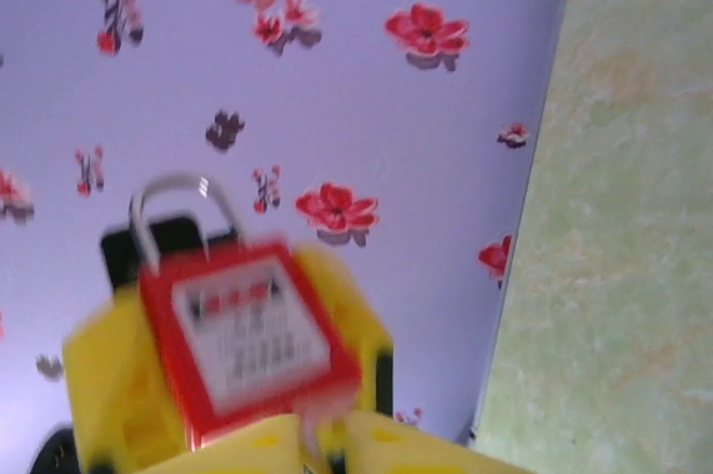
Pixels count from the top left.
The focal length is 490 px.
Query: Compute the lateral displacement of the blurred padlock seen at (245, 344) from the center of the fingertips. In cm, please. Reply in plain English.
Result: Around 1.7 cm to the left.
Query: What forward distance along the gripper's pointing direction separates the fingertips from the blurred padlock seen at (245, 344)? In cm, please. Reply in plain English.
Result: Roughly 1.7 cm ahead of the tips.
